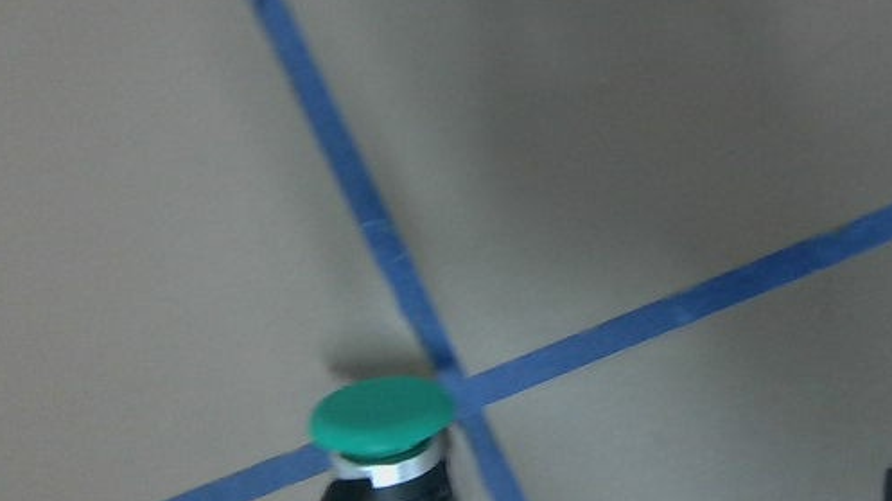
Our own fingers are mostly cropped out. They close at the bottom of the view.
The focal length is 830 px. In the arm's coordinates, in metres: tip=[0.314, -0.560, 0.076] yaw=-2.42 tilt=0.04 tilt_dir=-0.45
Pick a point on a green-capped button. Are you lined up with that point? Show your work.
Green-capped button: at (379, 419)
Spot straight below the gripper: (607, 366)
Offset right in the picture ~ -0.065 m
Offset up in the picture ~ -0.010 m
Picture right, in the arm's axes = (cos(yaw), sin(yaw)) = (cos(-2.42), sin(-2.42)) = (-0.751, -0.661)
Picture up, in the arm's axes = (-sin(yaw), cos(yaw)) = (0.661, -0.751)
Move = offset right * picture right + offset up * picture up = -0.065 * (-0.751, -0.661) + (-0.010) * (0.661, -0.751) = (0.042, 0.050) m
Target = tip + move = (0.314, -0.560) + (0.042, 0.050) = (0.356, -0.510) m
Distance to move = sqrt(0.042**2 + 0.050**2) = 0.065 m
Lined up (within 0.02 m)? 0.065 >= 0.02, so no
